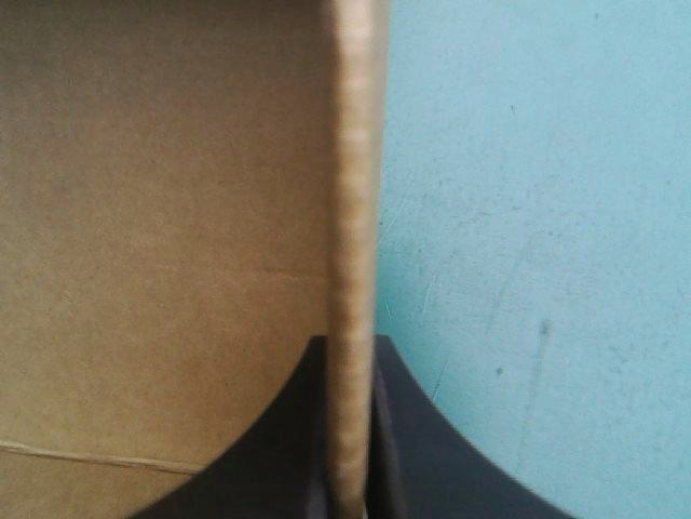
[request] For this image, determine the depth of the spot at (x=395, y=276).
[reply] 13.5 inches
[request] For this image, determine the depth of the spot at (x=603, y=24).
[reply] 14.4 inches
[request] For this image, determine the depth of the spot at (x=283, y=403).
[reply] 3.5 inches
